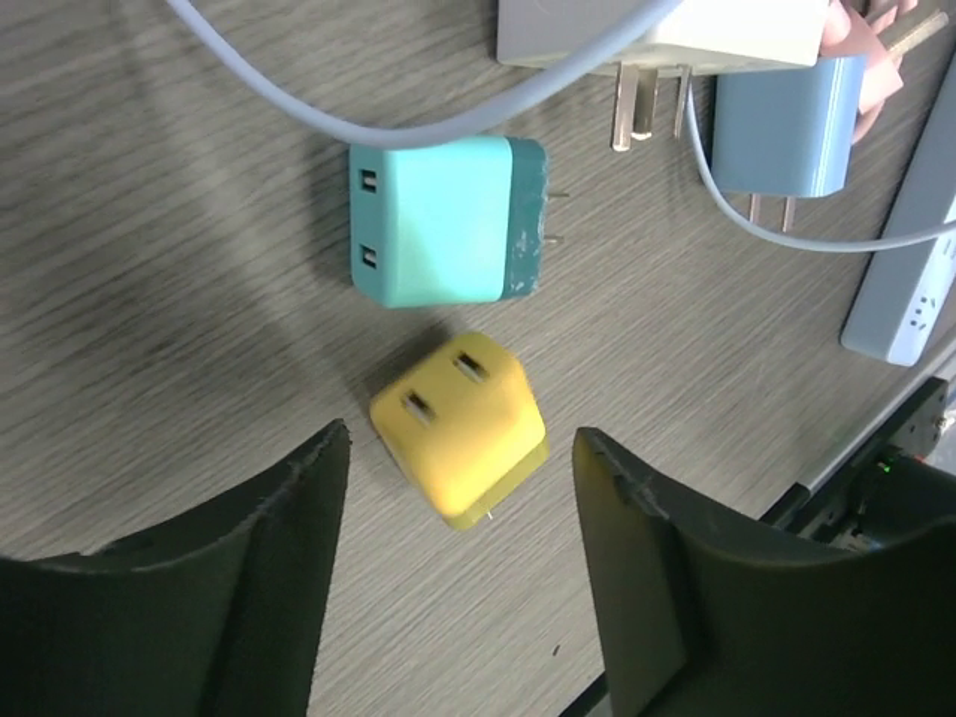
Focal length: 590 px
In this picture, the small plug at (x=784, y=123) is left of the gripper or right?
right
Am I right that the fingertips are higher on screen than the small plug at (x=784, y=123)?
no
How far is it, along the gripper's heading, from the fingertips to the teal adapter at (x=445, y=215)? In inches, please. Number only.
1.2
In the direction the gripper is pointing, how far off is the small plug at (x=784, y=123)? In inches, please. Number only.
4.0
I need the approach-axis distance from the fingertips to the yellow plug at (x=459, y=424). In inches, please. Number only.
0.2
